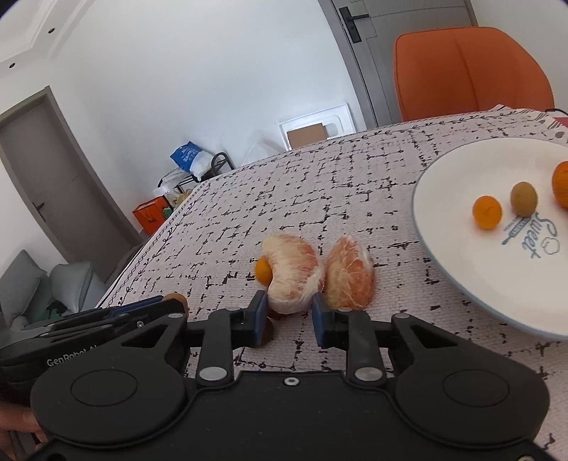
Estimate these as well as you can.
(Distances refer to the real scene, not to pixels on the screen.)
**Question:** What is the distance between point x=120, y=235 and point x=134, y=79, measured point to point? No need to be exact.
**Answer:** 159 cm or so.

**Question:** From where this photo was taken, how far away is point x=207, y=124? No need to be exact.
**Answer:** Looks like 175 cm.

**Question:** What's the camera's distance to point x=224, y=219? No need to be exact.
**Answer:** Estimated at 35 cm.

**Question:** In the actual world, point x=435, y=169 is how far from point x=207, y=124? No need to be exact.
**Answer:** Best guess: 187 cm.

